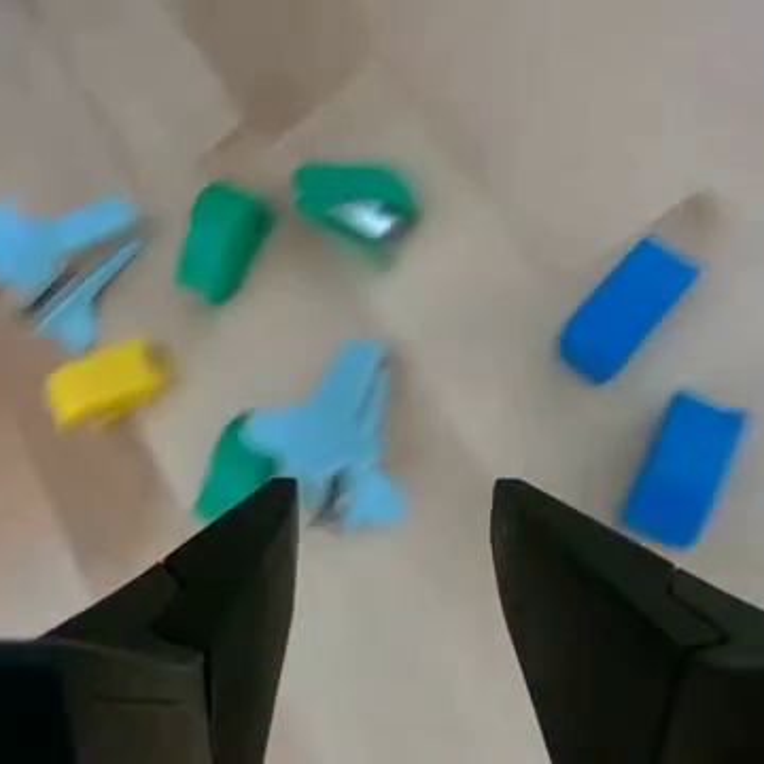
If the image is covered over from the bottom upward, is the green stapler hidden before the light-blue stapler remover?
no
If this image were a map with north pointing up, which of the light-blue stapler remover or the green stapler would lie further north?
the green stapler
